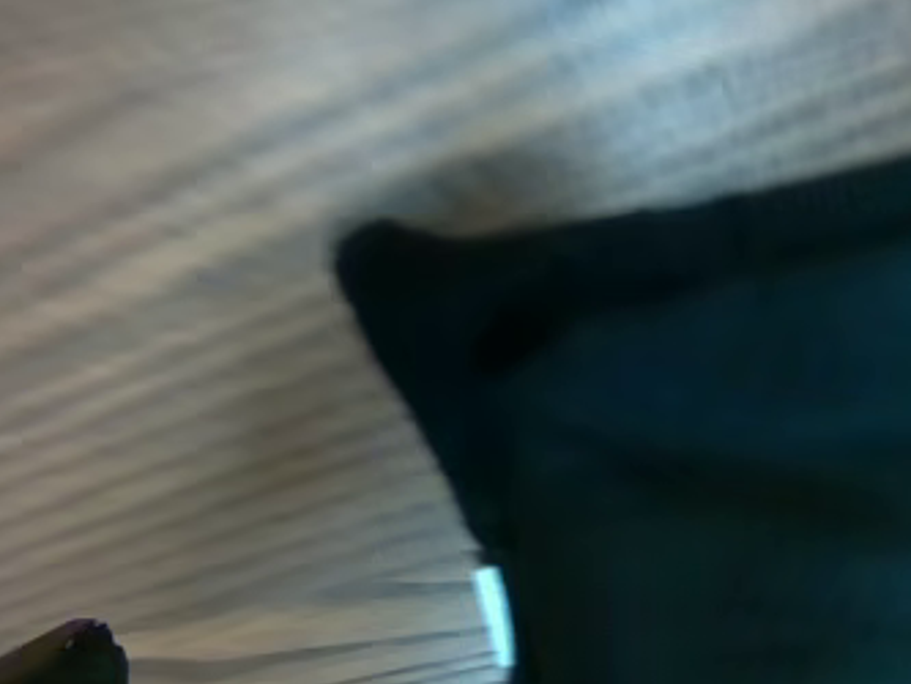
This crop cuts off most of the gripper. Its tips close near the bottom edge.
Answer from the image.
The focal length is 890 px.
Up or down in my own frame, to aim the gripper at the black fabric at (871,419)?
down
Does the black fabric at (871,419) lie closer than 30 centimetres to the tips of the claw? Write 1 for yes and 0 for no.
1
